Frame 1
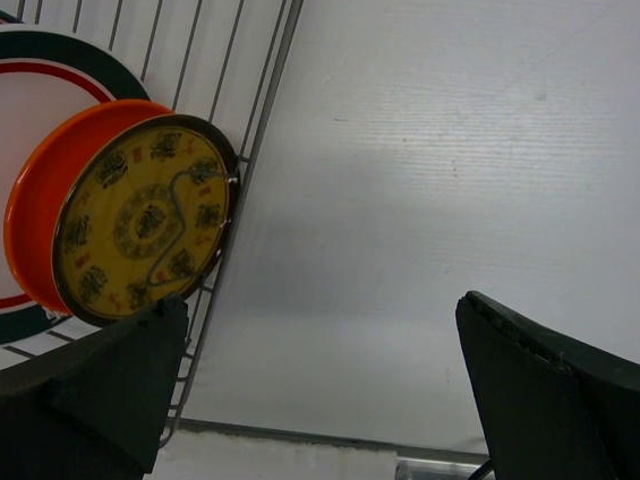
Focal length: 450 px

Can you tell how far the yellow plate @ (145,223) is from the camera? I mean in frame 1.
29.9 cm.
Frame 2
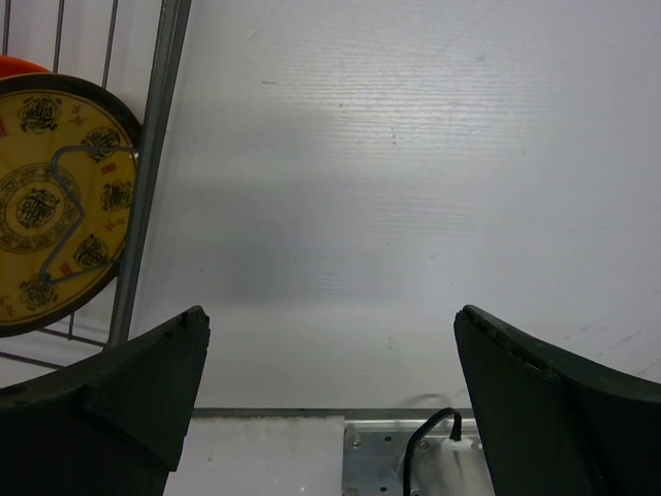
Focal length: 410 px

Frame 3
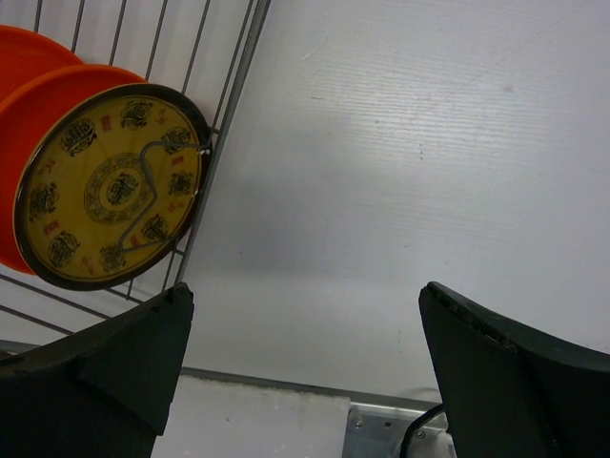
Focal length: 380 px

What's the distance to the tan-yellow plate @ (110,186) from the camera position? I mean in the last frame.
24.8 cm.
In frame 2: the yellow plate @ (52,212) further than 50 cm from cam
No.
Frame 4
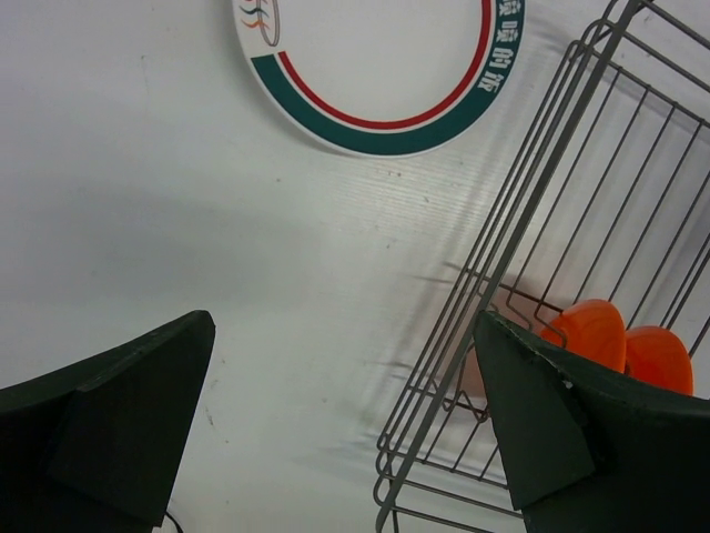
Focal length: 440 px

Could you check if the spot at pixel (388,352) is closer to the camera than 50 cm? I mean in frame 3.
Yes.
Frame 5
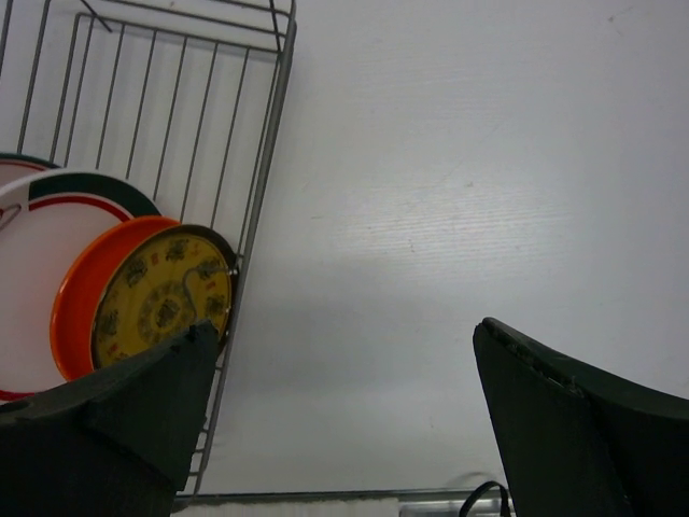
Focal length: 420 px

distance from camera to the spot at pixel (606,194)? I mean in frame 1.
33.1 cm.
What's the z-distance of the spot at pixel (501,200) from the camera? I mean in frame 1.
34.0 cm.
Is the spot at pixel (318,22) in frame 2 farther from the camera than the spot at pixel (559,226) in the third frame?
No.
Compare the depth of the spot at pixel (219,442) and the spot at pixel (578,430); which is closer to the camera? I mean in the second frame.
The spot at pixel (578,430).
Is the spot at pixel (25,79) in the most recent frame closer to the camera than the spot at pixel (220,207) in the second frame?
No.
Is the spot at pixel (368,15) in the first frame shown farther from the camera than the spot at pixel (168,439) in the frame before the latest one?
Yes.
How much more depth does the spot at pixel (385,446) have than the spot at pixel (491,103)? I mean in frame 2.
6.9 cm.
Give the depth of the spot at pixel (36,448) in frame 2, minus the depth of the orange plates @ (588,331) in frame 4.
-22.9 cm.
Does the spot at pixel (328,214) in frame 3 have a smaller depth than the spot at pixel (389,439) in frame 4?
Yes.
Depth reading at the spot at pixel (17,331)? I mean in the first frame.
29.1 cm.
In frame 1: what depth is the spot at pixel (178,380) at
40.3 cm.
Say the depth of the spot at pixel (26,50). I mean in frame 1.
23.4 cm.
